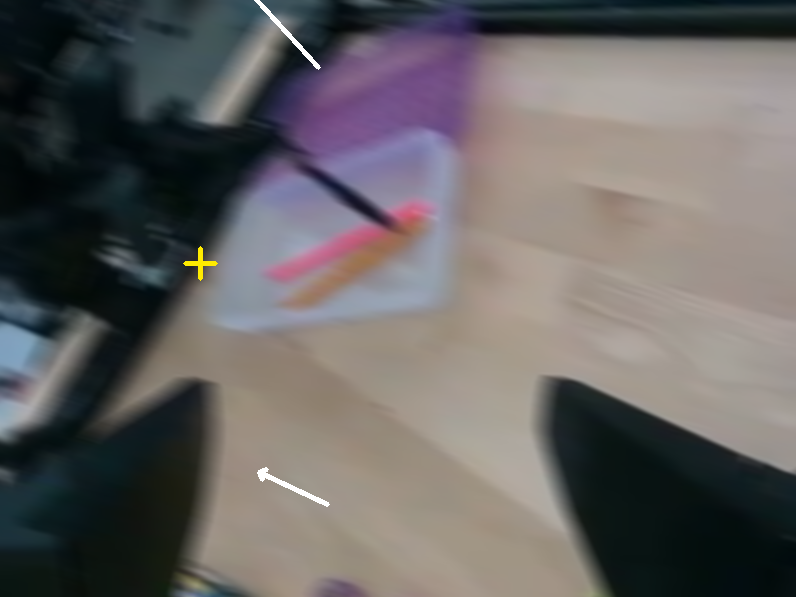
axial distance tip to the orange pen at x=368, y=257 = 37.1cm
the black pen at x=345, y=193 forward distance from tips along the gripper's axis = 38.0cm
